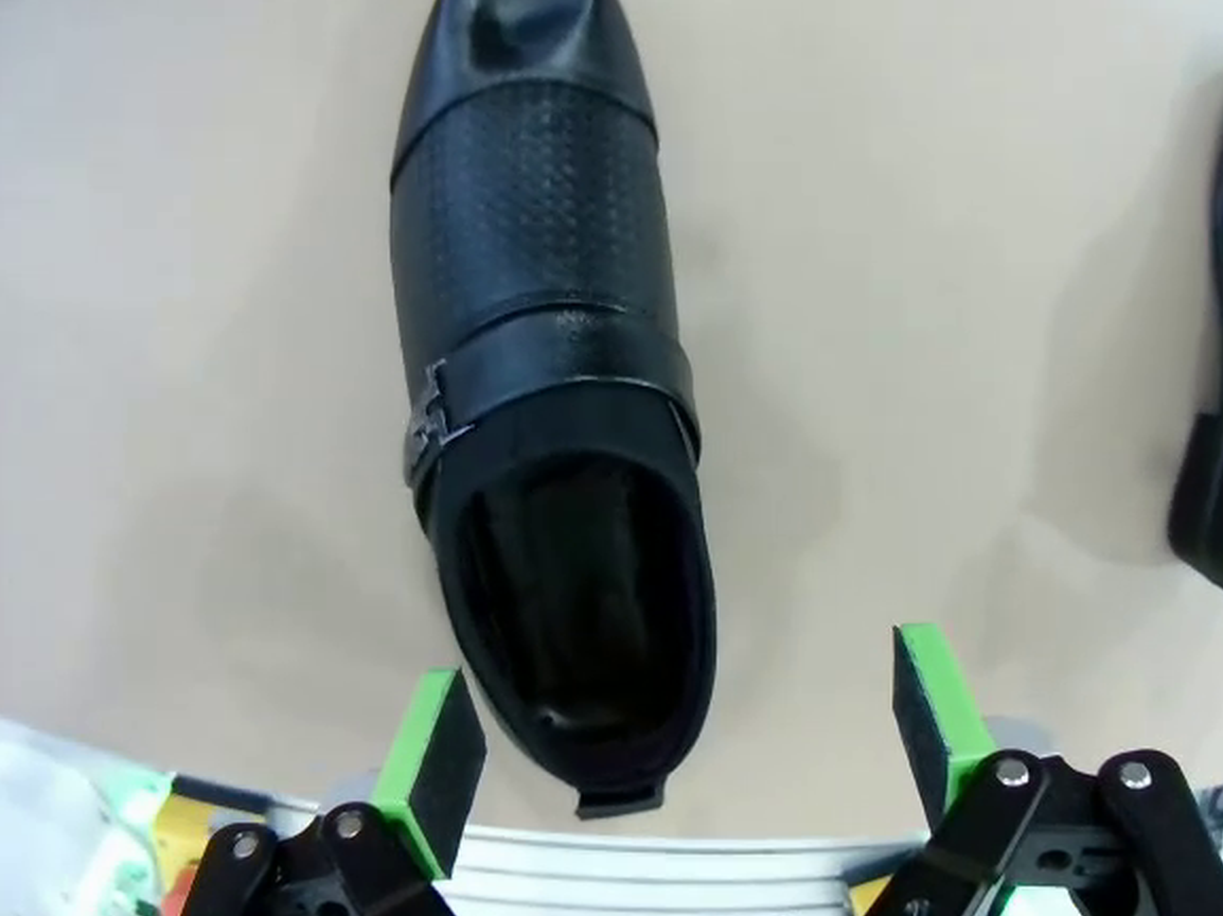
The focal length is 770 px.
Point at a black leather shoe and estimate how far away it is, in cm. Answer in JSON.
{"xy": [554, 427], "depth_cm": 18.0}
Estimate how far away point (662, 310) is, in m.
0.213
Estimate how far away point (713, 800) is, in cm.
31.6
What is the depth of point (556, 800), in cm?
30.3
